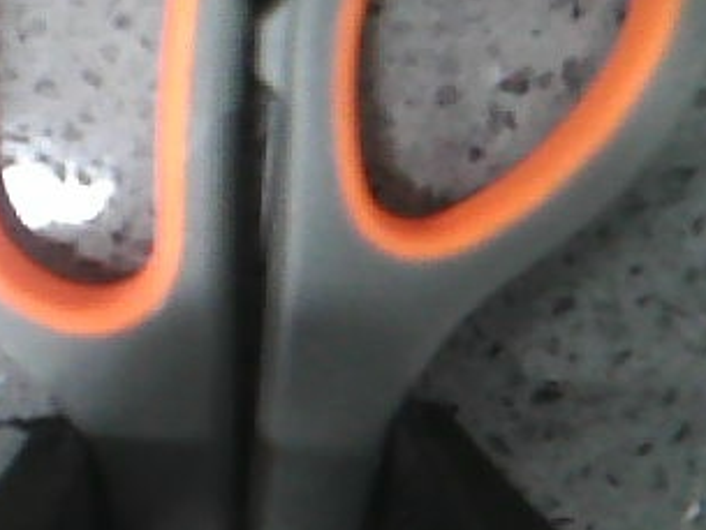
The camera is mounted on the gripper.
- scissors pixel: column 271, row 241
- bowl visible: nope
